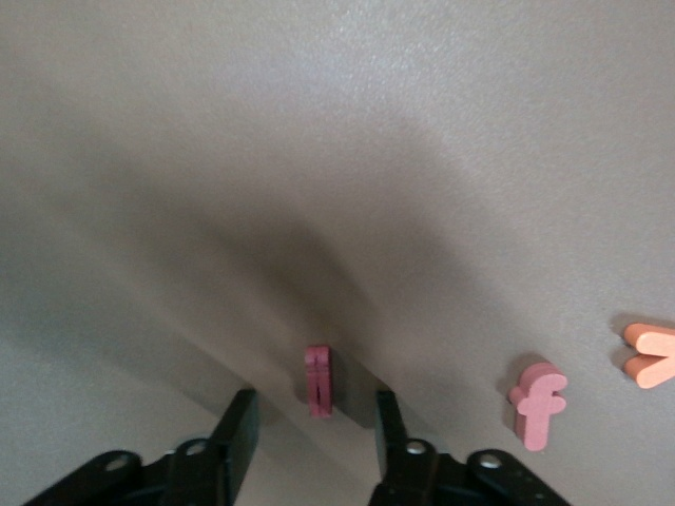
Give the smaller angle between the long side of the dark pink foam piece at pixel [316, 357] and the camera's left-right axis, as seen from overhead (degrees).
87 deg

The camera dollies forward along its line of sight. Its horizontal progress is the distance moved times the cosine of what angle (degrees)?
73 deg

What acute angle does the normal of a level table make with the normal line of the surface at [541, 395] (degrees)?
6 deg

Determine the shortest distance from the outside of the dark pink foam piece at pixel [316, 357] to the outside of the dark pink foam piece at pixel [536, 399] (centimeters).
6.3 centimetres

